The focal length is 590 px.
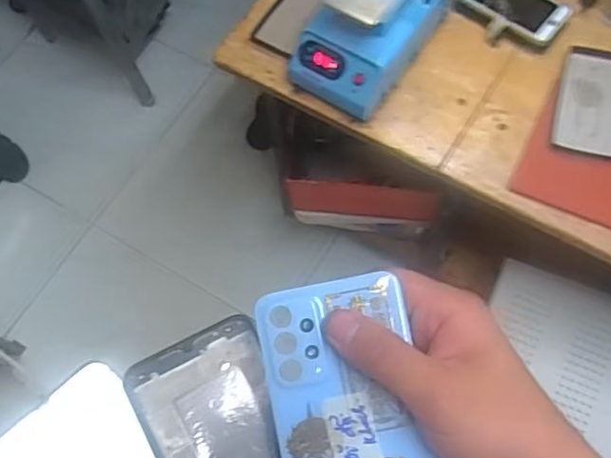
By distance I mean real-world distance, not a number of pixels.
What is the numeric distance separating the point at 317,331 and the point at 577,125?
69.1cm

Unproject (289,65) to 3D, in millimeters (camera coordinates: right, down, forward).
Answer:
(-23, -230, 886)

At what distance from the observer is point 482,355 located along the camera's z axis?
0.27 meters

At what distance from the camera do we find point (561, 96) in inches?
34.09

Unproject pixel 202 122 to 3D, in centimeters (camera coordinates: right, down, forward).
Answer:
(-28.4, -28.4, 167.7)

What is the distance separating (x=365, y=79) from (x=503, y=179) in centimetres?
23.3

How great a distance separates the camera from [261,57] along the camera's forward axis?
36.14 inches

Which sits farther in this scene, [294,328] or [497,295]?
[497,295]

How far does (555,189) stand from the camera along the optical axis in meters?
0.83

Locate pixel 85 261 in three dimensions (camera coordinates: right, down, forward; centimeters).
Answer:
(-59.7, 9.4, 160.6)

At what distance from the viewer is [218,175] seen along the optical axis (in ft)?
5.45

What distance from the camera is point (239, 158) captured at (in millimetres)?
1658

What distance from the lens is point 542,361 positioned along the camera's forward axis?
3.252ft

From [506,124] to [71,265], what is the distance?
3.943 ft

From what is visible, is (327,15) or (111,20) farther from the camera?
(111,20)

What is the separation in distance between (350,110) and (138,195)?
3.159 ft

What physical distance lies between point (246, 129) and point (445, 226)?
62.7 cm

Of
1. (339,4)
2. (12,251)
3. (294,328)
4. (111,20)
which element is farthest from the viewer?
(12,251)

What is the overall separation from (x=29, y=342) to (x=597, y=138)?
136.7 centimetres

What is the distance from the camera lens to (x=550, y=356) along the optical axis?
996mm

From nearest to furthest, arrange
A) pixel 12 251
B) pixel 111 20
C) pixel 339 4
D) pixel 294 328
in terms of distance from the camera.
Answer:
pixel 294 328 → pixel 339 4 → pixel 111 20 → pixel 12 251

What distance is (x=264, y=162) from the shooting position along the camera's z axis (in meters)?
1.65

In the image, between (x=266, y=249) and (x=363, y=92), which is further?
(x=266, y=249)
